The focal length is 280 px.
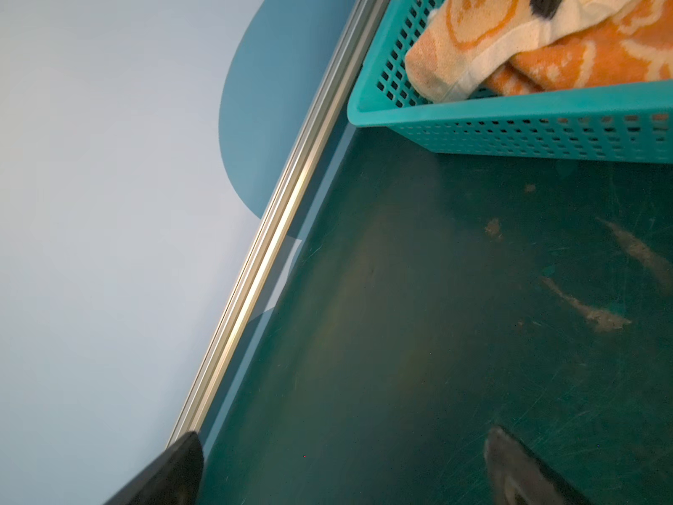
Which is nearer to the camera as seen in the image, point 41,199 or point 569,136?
point 569,136

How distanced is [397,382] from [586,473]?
143 millimetres

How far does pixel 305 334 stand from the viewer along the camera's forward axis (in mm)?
393

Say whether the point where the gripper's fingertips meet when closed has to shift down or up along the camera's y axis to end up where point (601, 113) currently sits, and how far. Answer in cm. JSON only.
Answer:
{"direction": "up", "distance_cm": 11.9}

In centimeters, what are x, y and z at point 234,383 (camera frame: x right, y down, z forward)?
(-17.1, 20.6, 47.1)

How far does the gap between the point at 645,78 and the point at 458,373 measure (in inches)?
8.50

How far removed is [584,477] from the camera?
0.542 feet

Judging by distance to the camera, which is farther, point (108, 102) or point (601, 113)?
point (108, 102)

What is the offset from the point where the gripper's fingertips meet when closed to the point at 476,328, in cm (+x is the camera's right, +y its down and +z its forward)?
(11.8, 0.6, 14.3)

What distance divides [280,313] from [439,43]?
373 mm

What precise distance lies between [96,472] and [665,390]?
0.634 meters

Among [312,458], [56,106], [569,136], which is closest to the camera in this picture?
[569,136]

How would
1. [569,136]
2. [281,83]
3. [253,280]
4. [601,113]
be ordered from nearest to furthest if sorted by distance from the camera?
[601,113]
[569,136]
[281,83]
[253,280]

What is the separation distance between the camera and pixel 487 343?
0.226m

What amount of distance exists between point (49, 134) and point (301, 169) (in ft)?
0.818

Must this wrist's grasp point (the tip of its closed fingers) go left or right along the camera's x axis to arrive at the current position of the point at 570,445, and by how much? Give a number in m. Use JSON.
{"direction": "right", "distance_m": 0.150}

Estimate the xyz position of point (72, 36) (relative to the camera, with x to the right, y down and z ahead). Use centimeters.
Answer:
(-23.1, -17.6, 25.8)

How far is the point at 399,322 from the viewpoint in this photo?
0.290 meters

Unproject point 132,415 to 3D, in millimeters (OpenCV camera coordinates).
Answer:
(-296, 221, 407)

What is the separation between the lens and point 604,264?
189 millimetres

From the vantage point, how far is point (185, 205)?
1.151ft

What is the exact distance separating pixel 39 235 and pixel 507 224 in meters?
0.451

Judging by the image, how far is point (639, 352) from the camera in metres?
0.165

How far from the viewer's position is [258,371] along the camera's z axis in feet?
1.471

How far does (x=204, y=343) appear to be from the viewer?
16.75 inches

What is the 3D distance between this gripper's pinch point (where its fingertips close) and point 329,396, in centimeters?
25.9

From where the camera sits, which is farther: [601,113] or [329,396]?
[329,396]
